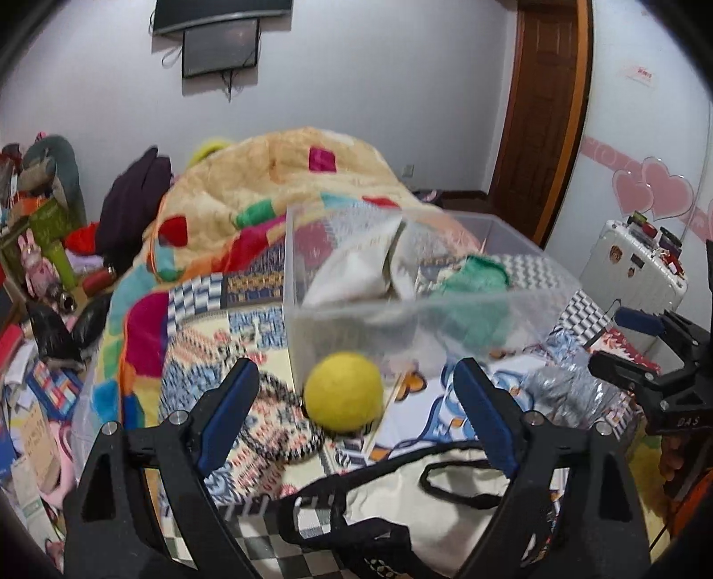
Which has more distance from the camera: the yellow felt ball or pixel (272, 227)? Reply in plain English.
Of the two, pixel (272, 227) and the yellow felt ball, the farther is pixel (272, 227).
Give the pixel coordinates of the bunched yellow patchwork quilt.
(276, 187)
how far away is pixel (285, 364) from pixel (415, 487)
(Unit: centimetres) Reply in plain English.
From pixel (415, 487) to pixel (285, 364) it is 12.8 cm.
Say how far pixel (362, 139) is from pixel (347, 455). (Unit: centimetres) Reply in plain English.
A straight line from pixel (362, 139) to pixel (347, 455) would be 176.3 cm long.
